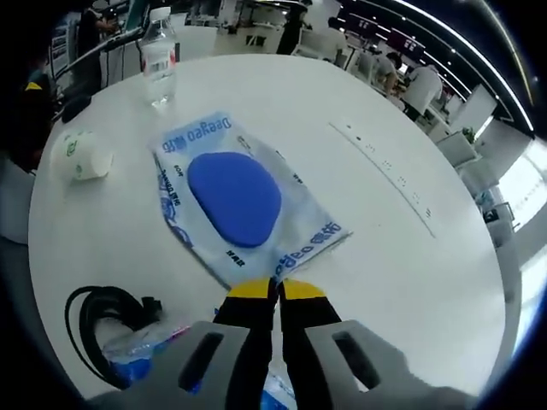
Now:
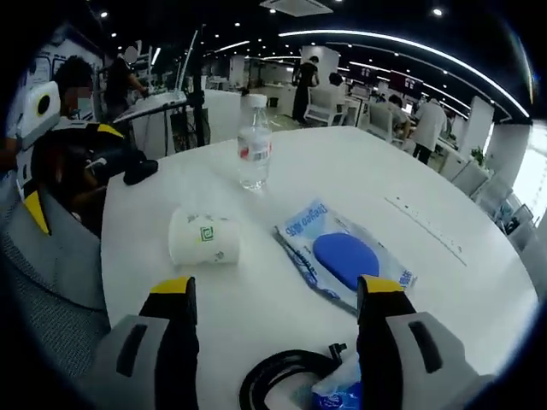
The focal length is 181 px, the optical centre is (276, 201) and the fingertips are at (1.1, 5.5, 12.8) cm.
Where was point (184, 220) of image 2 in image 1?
[63, 138]
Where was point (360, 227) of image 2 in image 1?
[271, 150]
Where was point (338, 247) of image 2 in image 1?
[225, 172]
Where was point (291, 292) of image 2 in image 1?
[140, 221]
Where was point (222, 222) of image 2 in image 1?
[86, 135]
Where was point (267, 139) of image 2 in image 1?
[167, 48]
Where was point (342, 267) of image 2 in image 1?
[218, 202]
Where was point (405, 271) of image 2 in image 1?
[330, 223]
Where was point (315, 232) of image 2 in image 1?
[201, 150]
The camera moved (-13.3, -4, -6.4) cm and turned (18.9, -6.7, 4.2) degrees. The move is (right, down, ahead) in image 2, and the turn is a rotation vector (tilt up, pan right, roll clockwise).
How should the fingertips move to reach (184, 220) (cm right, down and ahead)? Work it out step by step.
In image 1: (63, 138)
Lens distortion: too large to triangulate
Depth ≈ 19.1 cm
Right of the camera ≈ -10.6 cm
Down from the camera ≈ 2.2 cm
Offset = (right, down, depth) − fingertips = (-10.6, 2.2, 19.1) − (1.1, 5.5, 12.8) = (-11.7, -3.3, 6.3) cm
If I closed now, would that point be between the fingertips? no
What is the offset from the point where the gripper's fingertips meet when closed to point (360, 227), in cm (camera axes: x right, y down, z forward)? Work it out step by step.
In image 1: (271, 150)
Lens distortion: too large to triangulate
Depth ≈ 27.9 cm
Right of the camera ≈ 14.1 cm
Down from the camera ≈ 4.4 cm
Offset = (right, down, depth) − fingertips = (14.1, 4.4, 27.9) − (1.1, 5.5, 12.8) = (13.0, -1.1, 15.1) cm
If I closed now, would that point be between the fingertips? no
